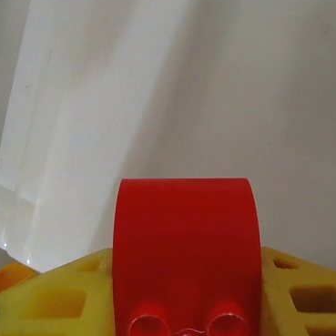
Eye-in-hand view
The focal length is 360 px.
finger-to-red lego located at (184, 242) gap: 2 centimeters.
